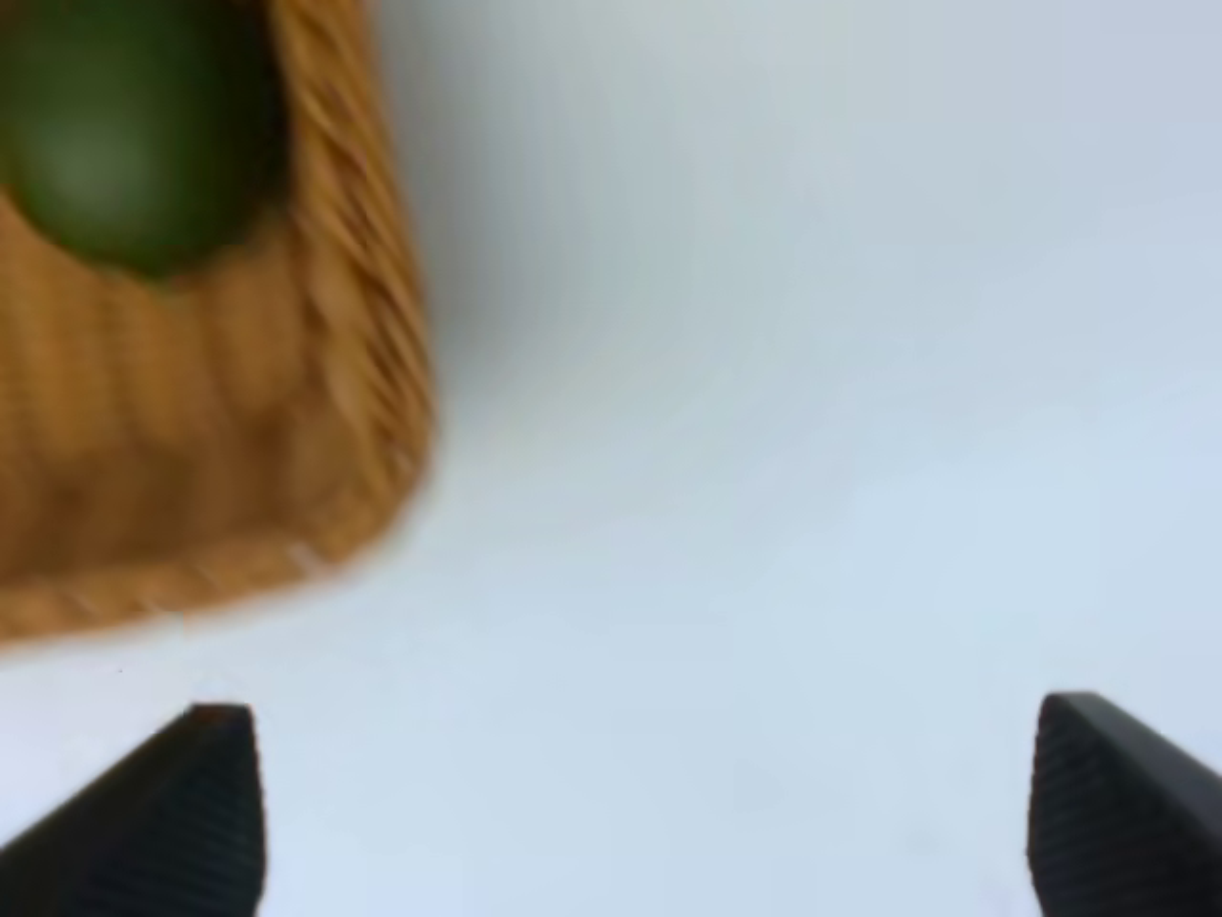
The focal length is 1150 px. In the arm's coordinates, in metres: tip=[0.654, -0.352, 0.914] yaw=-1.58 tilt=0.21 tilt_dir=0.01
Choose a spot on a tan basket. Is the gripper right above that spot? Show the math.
Tan basket: pixel (214, 434)
Where the gripper would land: (625, 456)
Offset right in the picture ≈ -0.100 m
Offset up in the picture ≈ 0.009 m
Picture right, in the arm's axes = (cos(yaw), sin(yaw)) = (cos(-1.58), sin(-1.58)) = (-0.009, -1.000)
Picture up, in the arm's axes = (-sin(yaw), cos(yaw)) = (1.000, -0.009)
Move = offset right × picture right + offset up × picture up = -0.100 × (-0.009, -1.000) + 0.009 × (1.000, -0.009) = (0.010, 0.100) m
Target = tip + move = (0.654, -0.352) + (0.010, 0.100) = (0.664, -0.252) m
Distance to move = √(0.010² + 0.100²) = 0.100 m
Lined up (within 0.02 m)? 0.100 ≥ 0.02, so no
